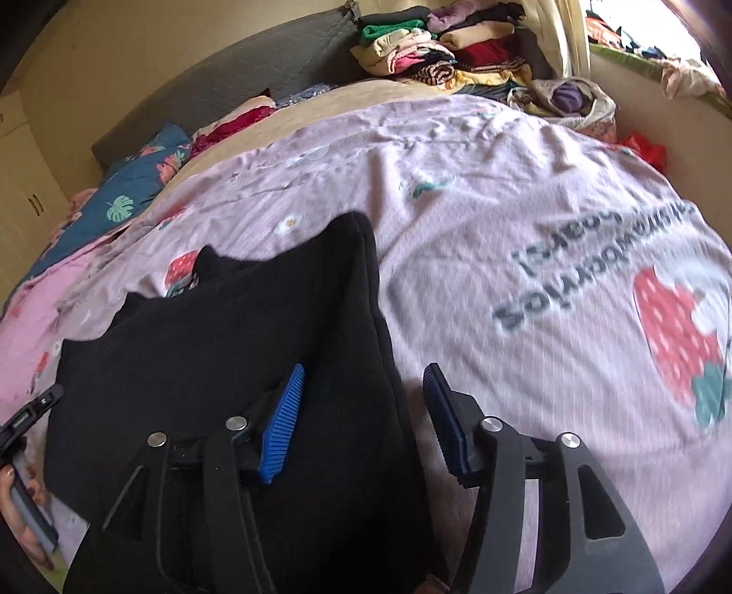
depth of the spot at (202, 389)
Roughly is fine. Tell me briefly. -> In this image, the depth of the spot at (202, 389) is roughly 5 inches.
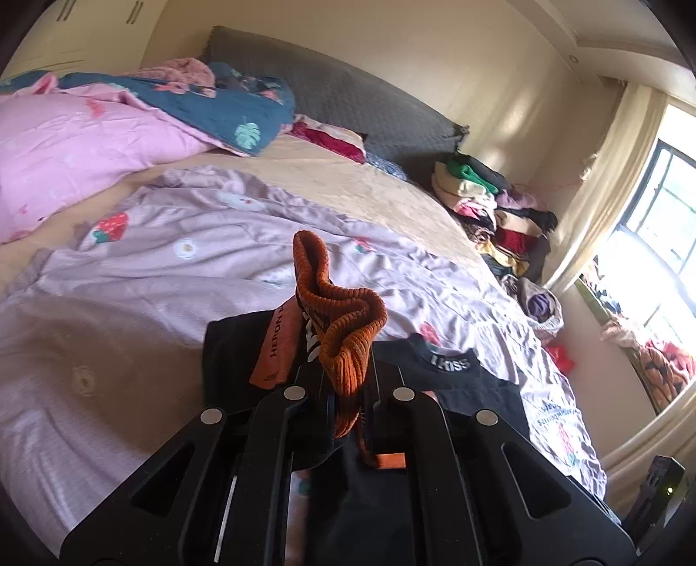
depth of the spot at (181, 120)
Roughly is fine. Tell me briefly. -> In this image, the depth of the spot at (181, 120) is roughly 20 inches.
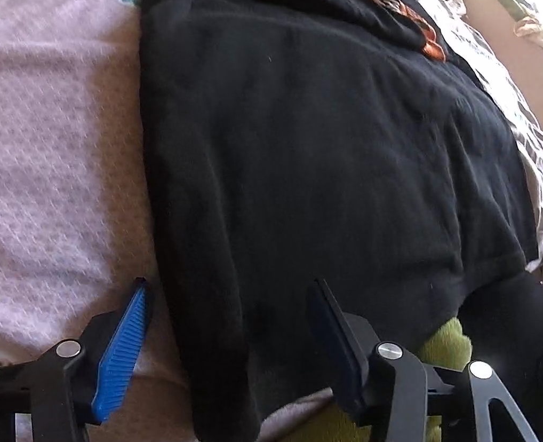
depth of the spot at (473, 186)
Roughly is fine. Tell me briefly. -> In this image, the depth of the spot at (473, 186) is roughly 9 inches.
